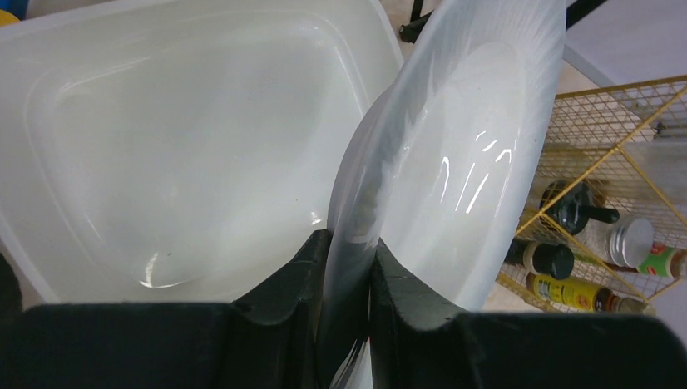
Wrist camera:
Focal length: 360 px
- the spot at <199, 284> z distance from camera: 39 centimetres
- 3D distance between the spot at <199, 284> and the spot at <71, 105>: 21 centimetres
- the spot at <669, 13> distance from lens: 47 centimetres
